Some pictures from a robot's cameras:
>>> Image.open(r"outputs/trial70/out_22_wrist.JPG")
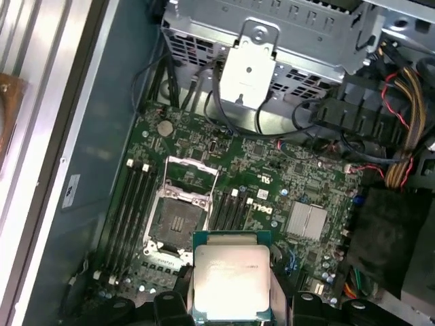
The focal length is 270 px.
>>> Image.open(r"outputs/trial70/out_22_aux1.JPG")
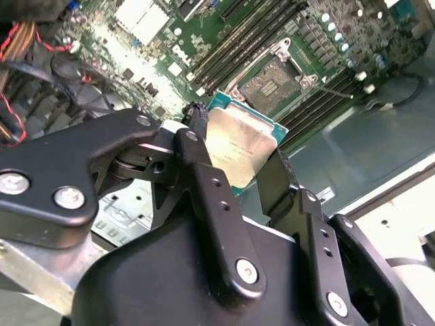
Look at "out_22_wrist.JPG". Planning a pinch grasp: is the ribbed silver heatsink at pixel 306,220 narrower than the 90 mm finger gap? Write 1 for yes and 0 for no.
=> 1
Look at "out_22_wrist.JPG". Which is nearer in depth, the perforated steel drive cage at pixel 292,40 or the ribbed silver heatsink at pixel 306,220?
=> perforated steel drive cage
